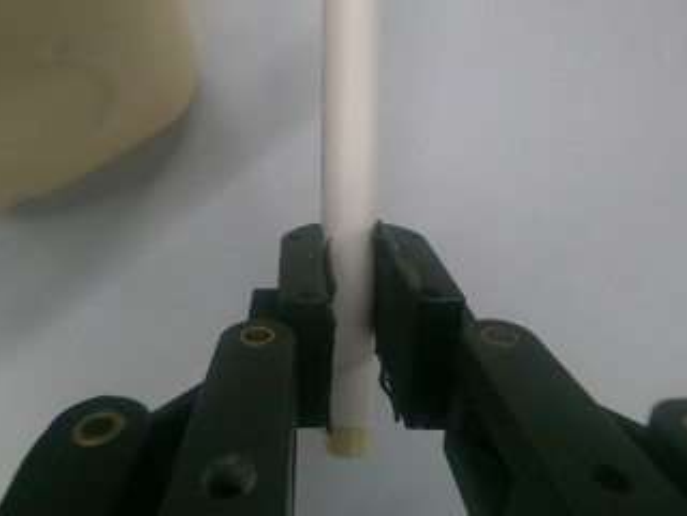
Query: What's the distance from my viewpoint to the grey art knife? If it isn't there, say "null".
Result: null
